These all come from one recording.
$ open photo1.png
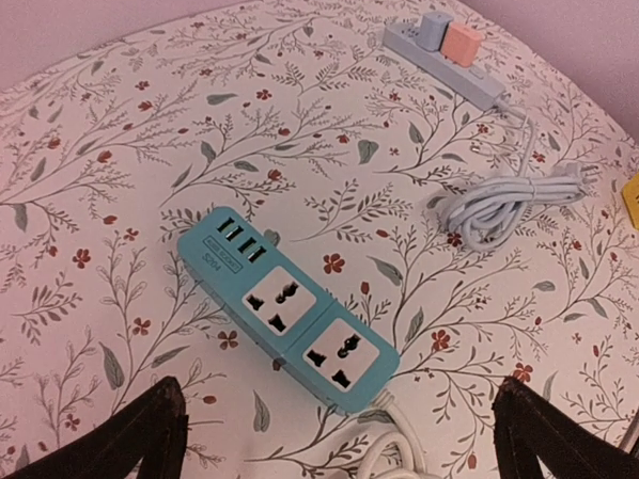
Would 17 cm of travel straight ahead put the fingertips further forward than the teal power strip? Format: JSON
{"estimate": true}

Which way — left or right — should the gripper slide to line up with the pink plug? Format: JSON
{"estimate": "right"}

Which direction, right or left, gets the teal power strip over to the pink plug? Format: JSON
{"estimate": "right"}

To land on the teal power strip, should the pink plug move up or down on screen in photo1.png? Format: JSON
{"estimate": "down"}

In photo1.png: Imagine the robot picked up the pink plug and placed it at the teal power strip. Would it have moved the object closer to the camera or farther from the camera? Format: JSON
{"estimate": "closer"}

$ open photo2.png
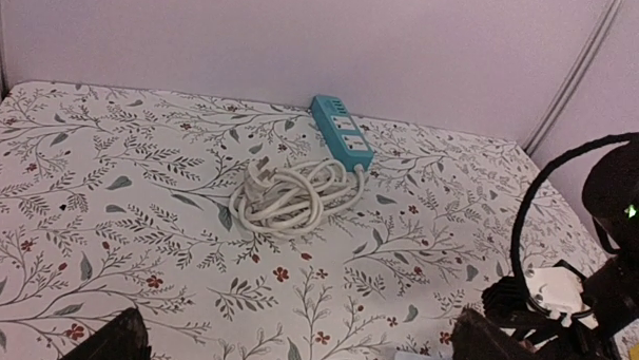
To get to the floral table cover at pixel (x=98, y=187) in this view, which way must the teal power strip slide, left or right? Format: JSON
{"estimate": "left"}

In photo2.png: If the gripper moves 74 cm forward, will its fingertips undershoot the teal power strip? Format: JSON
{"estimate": false}

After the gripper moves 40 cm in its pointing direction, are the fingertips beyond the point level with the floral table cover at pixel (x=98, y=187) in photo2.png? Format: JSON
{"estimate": true}

